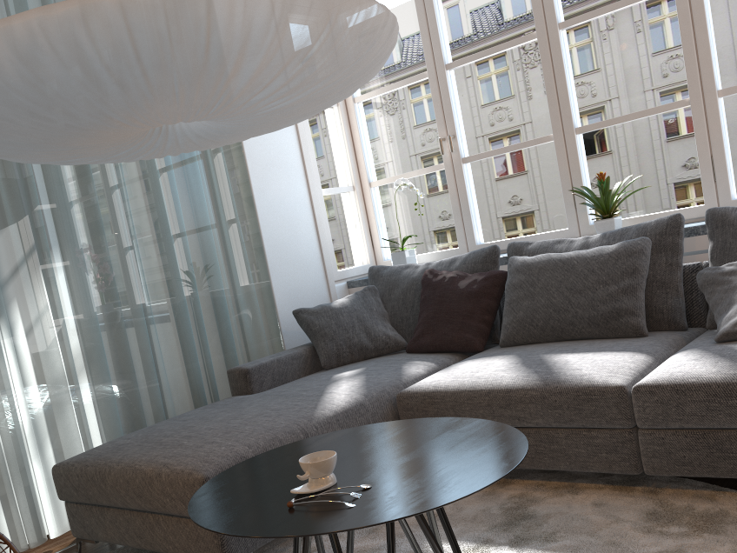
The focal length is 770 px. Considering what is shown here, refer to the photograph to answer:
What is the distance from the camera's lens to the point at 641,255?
3.19m

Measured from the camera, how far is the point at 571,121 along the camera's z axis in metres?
4.05

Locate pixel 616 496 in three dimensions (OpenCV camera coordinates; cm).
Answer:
(84, 74, 258)

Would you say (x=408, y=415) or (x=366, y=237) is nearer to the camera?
(x=408, y=415)

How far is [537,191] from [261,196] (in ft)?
199

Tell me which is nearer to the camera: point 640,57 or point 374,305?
point 374,305

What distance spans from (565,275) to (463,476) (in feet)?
6.07

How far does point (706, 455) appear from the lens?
235 cm

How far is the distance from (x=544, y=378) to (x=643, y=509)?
55 cm

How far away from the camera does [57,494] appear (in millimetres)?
2925

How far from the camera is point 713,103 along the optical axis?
11.9ft

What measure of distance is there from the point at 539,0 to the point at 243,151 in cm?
172

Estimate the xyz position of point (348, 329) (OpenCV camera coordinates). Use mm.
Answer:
(-99, 270, 3864)

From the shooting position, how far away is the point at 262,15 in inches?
71.7

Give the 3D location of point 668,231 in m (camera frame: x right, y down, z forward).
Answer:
(1.25, -0.18, 3.25)

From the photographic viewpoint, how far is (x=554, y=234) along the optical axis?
165 inches

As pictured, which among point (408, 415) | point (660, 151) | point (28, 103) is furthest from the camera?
point (660, 151)

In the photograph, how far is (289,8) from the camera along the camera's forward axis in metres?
1.86

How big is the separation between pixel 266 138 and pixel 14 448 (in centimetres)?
215

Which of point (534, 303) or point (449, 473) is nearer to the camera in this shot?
point (449, 473)

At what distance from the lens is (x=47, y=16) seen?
1682mm

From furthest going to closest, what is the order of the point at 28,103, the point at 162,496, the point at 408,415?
1. the point at 408,415
2. the point at 162,496
3. the point at 28,103

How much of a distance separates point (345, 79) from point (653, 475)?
158 centimetres
